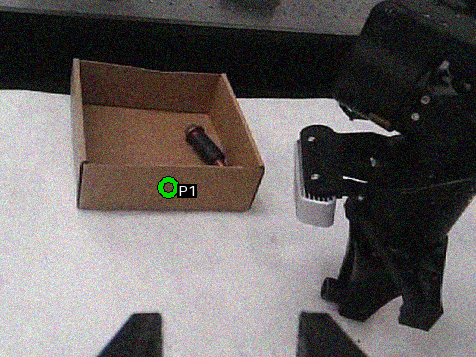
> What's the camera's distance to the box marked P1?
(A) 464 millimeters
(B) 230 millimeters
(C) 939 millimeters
A
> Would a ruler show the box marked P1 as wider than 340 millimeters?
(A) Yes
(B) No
B
